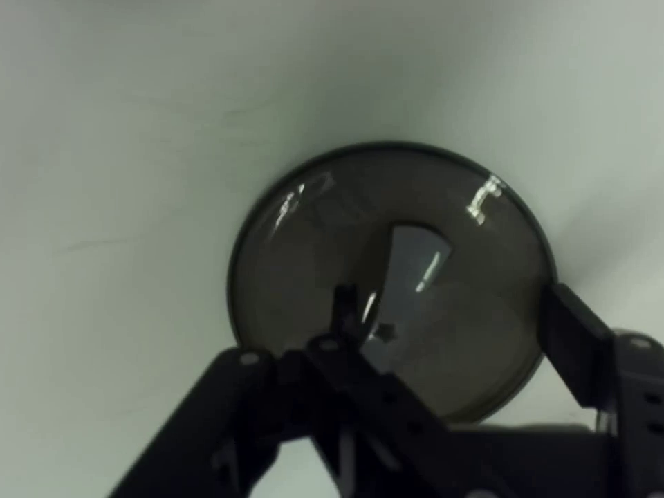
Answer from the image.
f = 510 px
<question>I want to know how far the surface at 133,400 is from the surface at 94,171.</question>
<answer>about 9.4 centimetres</answer>
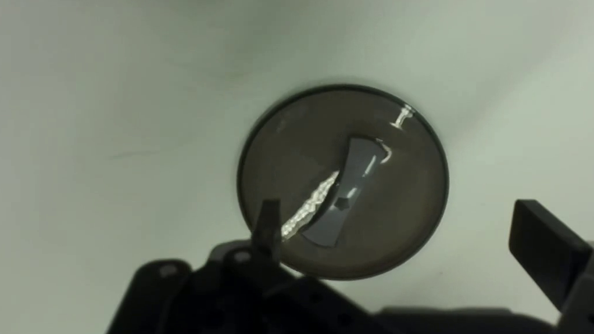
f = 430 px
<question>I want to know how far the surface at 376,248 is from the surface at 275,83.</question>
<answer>about 10.9 centimetres</answer>
